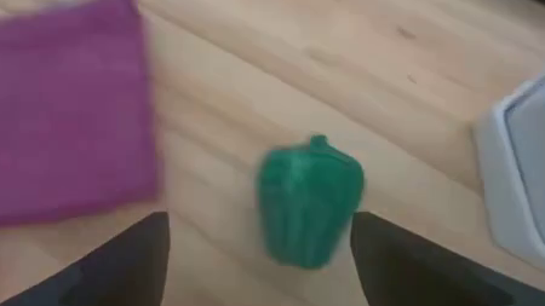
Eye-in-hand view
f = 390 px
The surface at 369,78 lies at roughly two hundred thirty millimetres from the camera.
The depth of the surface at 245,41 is two hundred thirty millimetres.
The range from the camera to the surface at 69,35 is two hundred four millimetres.
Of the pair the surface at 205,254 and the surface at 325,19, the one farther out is the surface at 325,19.
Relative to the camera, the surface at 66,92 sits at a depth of one hundred ninety-six millimetres.
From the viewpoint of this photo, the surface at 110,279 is sixty-three millimetres away.
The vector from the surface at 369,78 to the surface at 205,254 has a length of one hundred thirty-four millimetres.
